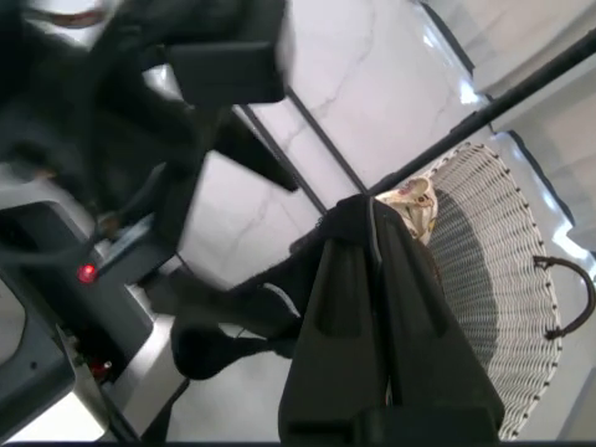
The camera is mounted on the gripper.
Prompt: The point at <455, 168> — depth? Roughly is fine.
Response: Estimated at 79 cm.

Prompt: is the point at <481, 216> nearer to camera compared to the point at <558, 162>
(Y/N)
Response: Y

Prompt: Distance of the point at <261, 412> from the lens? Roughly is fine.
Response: 89 cm.

